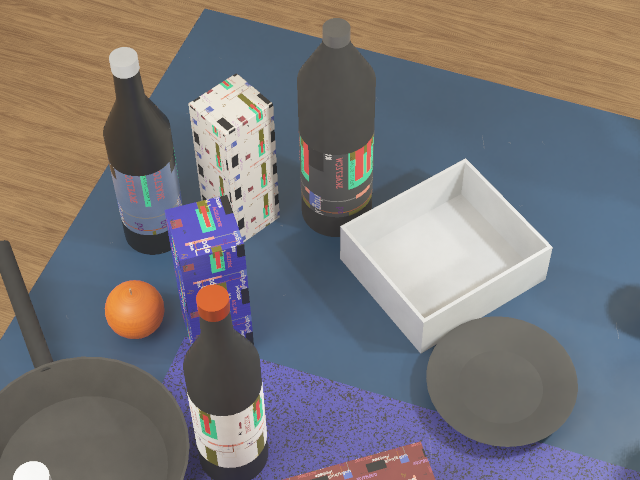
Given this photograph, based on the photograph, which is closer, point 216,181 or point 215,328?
point 215,328

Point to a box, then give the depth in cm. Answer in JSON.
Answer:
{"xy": [237, 152], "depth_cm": 146.8}

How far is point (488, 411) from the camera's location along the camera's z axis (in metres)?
1.449

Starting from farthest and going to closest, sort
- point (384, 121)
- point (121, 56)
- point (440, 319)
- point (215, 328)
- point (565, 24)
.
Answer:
point (565, 24) → point (384, 121) → point (440, 319) → point (121, 56) → point (215, 328)

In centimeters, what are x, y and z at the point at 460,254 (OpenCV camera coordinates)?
(17.1, 1.8, 158.1)

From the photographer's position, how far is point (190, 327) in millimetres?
1438

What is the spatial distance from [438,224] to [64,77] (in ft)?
4.083

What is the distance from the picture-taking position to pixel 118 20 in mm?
2715

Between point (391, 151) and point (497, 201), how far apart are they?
0.606ft

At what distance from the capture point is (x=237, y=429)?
1309 mm

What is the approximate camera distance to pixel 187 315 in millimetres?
1437

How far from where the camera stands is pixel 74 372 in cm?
145.3

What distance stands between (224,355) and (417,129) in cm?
58.4

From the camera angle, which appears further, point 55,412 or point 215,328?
point 55,412

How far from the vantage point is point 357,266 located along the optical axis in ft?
5.068

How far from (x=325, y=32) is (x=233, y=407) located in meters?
0.408

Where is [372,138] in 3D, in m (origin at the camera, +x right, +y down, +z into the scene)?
(0.061, -0.117, 1.500)

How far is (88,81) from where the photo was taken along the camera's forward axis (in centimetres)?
261.0
